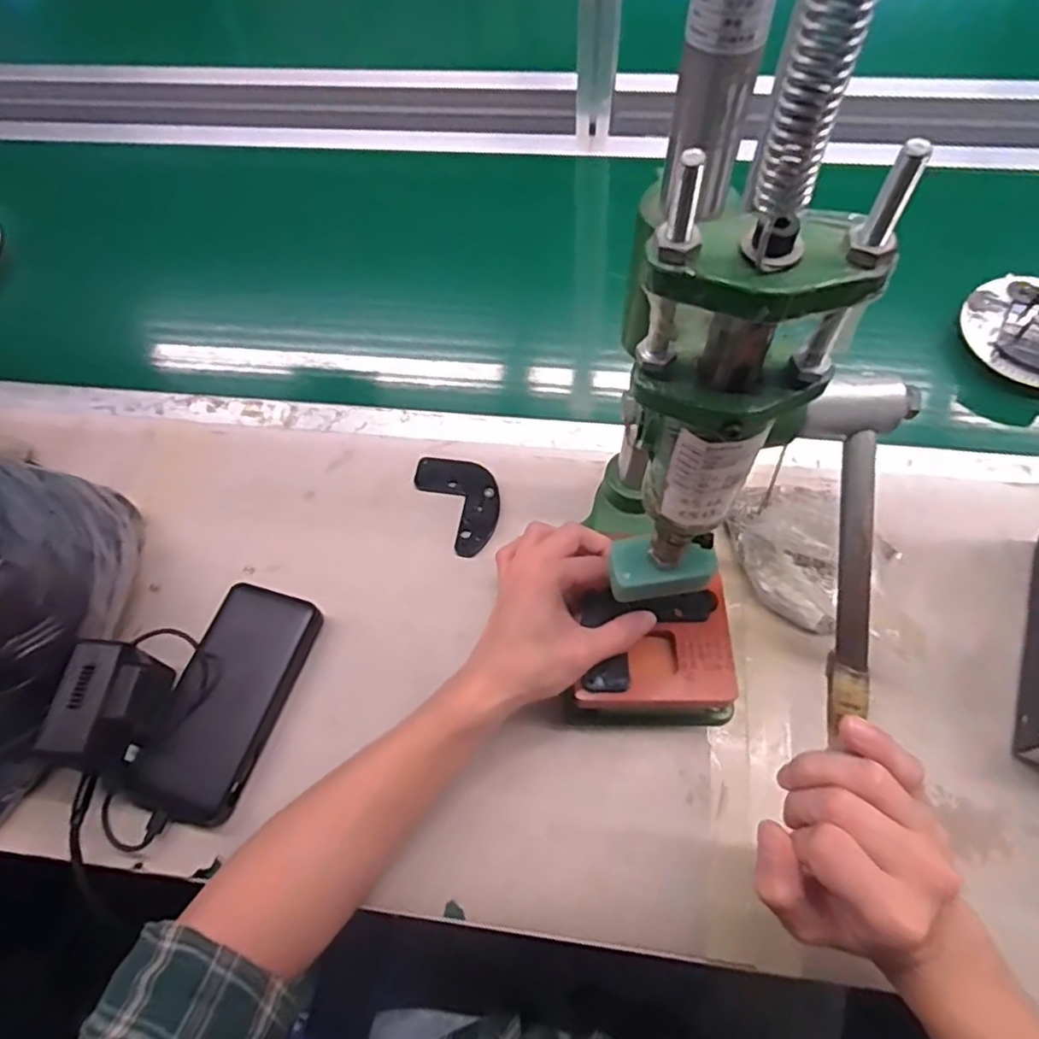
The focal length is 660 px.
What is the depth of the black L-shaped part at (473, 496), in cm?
56.3
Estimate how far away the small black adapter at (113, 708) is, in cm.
44.3
